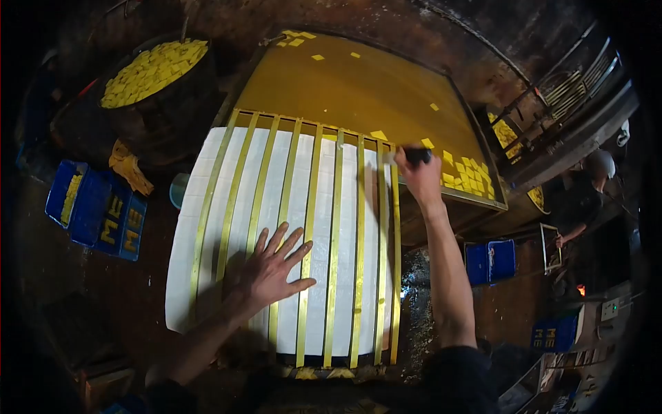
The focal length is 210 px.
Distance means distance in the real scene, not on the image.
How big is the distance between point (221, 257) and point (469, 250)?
70.03 inches

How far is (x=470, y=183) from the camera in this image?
77.9 centimetres

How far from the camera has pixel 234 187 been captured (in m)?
0.416

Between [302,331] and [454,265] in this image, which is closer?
[454,265]

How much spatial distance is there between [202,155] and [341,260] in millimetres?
406

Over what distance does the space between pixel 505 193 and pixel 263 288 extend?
3.529ft

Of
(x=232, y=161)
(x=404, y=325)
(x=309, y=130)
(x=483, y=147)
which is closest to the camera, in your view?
(x=232, y=161)

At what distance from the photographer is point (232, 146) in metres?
0.459

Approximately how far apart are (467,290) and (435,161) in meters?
0.227

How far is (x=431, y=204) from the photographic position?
327mm

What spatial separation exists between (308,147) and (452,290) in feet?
1.436

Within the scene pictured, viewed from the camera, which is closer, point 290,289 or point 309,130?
point 290,289

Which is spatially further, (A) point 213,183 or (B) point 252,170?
(B) point 252,170

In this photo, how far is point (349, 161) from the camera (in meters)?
0.522

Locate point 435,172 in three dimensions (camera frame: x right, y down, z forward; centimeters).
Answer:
(18.0, -6.2, 33.2)

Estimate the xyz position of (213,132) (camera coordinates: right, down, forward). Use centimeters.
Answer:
(-29.6, -19.4, 45.6)

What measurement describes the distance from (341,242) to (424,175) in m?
0.223

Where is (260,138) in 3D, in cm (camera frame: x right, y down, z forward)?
(-17.0, -17.2, 47.8)

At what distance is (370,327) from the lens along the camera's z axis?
1.330 feet

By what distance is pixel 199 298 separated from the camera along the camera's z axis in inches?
13.16

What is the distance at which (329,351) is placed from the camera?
36.4 cm

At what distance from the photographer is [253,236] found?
403mm

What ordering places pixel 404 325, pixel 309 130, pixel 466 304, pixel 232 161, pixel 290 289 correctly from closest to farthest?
pixel 466 304 < pixel 290 289 < pixel 232 161 < pixel 309 130 < pixel 404 325
